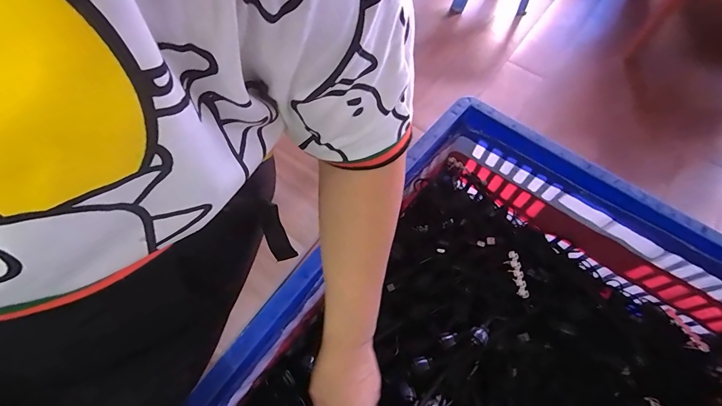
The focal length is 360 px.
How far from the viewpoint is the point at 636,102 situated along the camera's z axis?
136.9 cm

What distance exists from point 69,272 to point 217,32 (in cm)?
13.1

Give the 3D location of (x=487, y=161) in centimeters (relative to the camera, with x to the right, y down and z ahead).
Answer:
(23.4, -7.7, 67.0)

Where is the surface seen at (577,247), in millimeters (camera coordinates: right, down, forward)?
(409, 83, 685)

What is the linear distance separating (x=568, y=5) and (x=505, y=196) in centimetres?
124.6

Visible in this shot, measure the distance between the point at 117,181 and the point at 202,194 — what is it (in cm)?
4.4

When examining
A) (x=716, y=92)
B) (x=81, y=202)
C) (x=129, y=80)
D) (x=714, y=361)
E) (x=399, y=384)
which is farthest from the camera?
(x=716, y=92)

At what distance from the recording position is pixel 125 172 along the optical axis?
14.7 centimetres

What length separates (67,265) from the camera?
0.165 metres

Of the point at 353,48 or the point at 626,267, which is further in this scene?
the point at 626,267

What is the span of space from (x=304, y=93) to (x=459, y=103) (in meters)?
0.465

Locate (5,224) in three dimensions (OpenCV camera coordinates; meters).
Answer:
(-0.129, 0.008, 0.132)

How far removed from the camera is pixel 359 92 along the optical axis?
22.4 cm

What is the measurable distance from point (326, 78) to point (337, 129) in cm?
5.6

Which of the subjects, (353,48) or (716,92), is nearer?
(353,48)

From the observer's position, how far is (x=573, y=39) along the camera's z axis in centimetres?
137.0

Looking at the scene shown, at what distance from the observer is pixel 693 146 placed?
118.3 cm

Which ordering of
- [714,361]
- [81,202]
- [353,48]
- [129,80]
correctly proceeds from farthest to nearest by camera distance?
[714,361] > [353,48] > [81,202] > [129,80]

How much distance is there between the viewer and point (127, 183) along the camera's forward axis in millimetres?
153

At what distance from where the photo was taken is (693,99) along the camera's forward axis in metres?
1.256

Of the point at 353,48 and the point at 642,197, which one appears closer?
the point at 353,48

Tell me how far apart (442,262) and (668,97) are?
130.4 centimetres

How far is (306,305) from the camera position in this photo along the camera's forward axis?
1.706 feet
